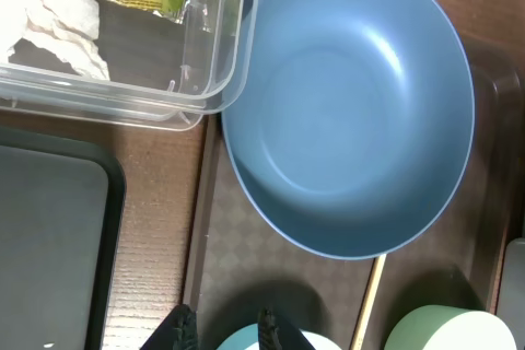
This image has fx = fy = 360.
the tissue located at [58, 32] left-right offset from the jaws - left 98 millimeters
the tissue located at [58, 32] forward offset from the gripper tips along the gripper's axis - 161 millimeters
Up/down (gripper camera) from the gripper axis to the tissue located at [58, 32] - up
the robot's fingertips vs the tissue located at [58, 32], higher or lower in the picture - lower
